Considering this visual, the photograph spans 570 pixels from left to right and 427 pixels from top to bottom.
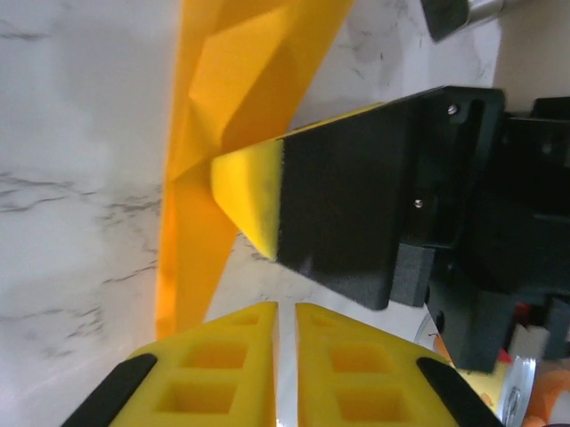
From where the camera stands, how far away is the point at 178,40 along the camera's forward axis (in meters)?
0.114

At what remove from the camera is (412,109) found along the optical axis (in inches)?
3.30

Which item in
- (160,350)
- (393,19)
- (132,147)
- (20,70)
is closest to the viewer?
(160,350)

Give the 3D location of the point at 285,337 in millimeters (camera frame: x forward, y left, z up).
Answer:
(164, -1, -59)

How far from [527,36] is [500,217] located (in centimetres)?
5.6

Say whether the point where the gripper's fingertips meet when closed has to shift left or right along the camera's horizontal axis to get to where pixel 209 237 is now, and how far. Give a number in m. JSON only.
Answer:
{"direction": "left", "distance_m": 0.028}

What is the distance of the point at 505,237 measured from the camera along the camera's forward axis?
7.6 cm

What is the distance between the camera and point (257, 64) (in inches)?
4.81

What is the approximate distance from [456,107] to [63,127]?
0.104 meters

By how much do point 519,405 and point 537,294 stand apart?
0.227 metres

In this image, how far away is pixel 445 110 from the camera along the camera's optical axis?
0.088 meters

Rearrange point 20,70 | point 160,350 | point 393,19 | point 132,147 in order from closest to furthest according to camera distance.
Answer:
point 160,350 → point 20,70 → point 132,147 → point 393,19

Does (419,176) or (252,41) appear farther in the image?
(252,41)

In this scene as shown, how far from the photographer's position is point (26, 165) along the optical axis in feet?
0.296

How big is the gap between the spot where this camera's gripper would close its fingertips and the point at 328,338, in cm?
2.7

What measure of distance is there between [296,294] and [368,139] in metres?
0.099

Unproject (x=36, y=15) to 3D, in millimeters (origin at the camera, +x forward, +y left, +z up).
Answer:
(88, 63, 50)

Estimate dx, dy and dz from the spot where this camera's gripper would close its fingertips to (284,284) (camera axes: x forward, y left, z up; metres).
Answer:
(0.064, 0.001, -0.003)

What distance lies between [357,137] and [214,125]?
5.5 cm

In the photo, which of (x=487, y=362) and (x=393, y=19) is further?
(x=393, y=19)

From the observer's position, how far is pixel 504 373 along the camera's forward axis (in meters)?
0.221

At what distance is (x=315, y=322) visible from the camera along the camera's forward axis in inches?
3.04

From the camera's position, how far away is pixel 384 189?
8.9 centimetres

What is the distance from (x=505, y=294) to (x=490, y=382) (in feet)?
0.624

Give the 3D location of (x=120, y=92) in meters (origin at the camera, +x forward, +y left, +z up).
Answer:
(0.104, 0.049, 0.036)

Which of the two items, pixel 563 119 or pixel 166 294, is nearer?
pixel 563 119

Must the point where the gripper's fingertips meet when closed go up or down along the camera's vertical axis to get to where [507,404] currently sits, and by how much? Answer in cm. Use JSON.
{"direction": "down", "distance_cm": 9.5}
